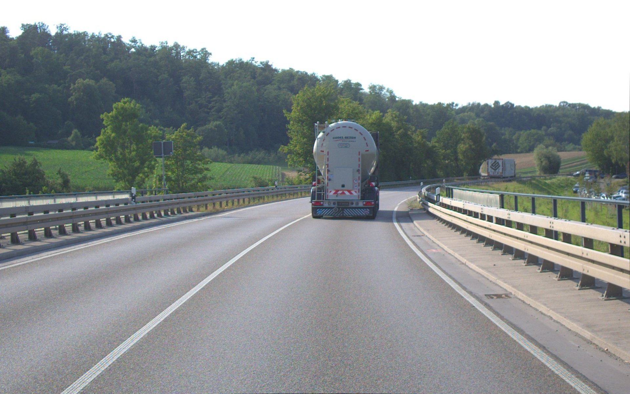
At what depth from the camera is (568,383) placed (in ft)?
28.5

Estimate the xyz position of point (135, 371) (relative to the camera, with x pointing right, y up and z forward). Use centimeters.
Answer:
(-143, -143, 904)

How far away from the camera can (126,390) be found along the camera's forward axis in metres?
8.22

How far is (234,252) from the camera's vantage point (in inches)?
923

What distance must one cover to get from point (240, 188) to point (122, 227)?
86.6 ft

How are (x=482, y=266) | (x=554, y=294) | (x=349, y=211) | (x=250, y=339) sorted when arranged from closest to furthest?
1. (x=250, y=339)
2. (x=554, y=294)
3. (x=482, y=266)
4. (x=349, y=211)

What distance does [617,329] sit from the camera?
11.1 m

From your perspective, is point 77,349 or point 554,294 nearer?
point 77,349

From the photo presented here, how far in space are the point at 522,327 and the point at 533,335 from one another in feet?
1.79

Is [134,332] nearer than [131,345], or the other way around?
[131,345]

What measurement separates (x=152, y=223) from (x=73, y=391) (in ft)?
89.2

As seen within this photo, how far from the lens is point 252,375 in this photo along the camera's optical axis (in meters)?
8.89

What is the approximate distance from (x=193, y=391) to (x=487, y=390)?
7.16 ft

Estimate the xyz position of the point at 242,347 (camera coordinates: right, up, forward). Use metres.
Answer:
(-0.64, -1.41, 10.28)

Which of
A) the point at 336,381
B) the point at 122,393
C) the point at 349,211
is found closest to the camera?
the point at 122,393

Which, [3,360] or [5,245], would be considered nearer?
[3,360]

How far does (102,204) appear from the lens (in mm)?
31525

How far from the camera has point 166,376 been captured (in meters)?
8.76

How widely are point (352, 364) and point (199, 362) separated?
129 centimetres

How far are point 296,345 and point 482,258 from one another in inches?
429

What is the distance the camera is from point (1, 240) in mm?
25618

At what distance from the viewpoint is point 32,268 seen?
18676 millimetres

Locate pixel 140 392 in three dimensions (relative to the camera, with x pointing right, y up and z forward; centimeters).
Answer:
(-125, -143, 811)
